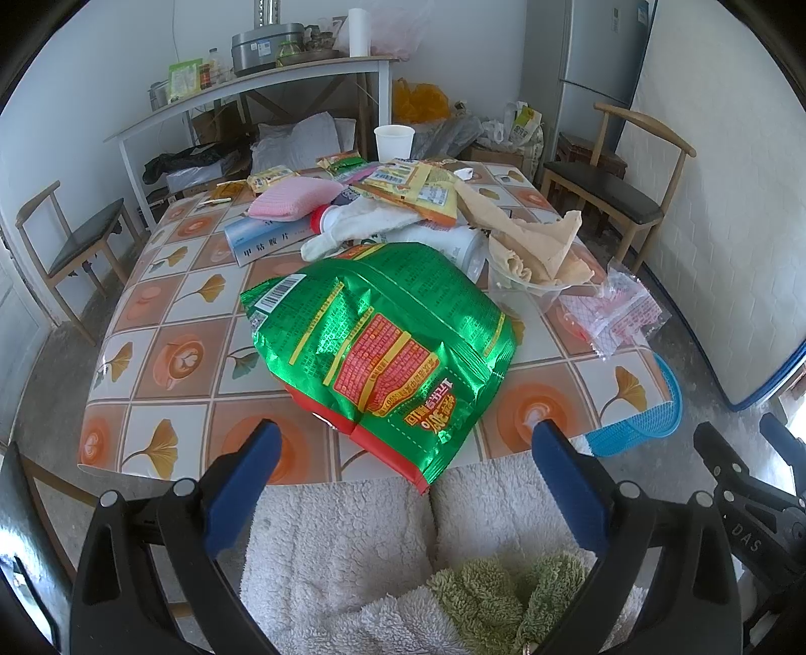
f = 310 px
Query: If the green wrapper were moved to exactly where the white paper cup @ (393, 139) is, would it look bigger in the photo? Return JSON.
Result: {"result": "no"}
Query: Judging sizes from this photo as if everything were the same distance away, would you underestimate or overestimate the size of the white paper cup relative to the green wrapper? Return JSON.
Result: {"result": "underestimate"}
